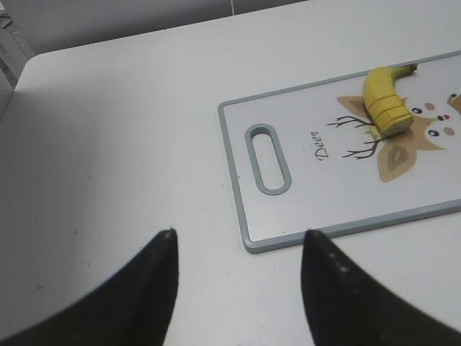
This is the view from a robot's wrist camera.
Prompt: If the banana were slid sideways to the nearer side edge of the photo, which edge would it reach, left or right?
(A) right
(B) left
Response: A

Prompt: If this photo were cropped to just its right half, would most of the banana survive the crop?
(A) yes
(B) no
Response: A

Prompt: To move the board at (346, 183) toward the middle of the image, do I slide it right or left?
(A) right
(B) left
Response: B

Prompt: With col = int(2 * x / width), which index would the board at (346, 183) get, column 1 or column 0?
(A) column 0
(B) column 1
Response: B

